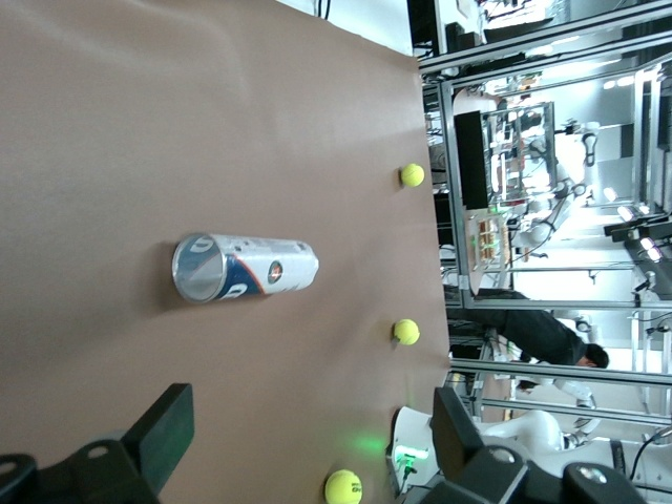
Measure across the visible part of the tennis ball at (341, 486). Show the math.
Actual size ~ 6.3 cm
Endpoints: (326, 486), (361, 486)
Size in the image = 361 - 326 = 35 px
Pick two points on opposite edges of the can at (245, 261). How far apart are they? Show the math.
Actual size ~ 7.0 cm
Endpoints: (245, 237), (245, 294)
Size in the image = 294 - 237 = 57 px
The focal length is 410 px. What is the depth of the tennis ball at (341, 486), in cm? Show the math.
Depth = focal length * actual size / size in the image = 410 * 6.3 / 35 = 73.8 cm
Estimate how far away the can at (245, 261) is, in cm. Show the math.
Depth = focal length * actual size / size in the image = 410 * 7.0 / 57 = 50.4 cm
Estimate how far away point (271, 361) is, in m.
0.608
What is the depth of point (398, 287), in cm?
115.3
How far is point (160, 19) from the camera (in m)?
0.448
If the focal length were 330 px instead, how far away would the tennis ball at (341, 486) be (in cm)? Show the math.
Depth = focal length * actual size / size in the image = 330 * 6.3 / 35 = 59.4 cm
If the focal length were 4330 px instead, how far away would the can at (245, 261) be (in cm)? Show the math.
Depth = focal length * actual size / size in the image = 4330 * 7.0 / 57 = 531.8 cm
